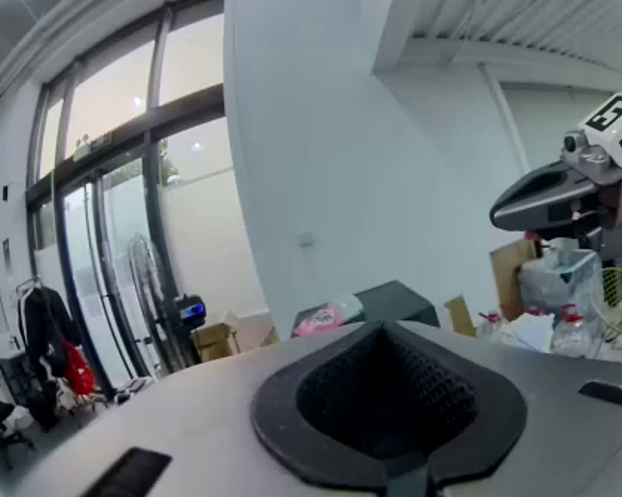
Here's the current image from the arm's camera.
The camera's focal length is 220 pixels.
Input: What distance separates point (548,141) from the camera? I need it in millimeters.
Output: 1403 mm
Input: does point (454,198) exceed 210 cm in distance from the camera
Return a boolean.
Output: false
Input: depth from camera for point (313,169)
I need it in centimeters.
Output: 153.9 cm
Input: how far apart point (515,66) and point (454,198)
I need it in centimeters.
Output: 184.9 cm
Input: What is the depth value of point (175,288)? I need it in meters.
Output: 2.051 m
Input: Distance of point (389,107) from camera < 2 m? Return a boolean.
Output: true
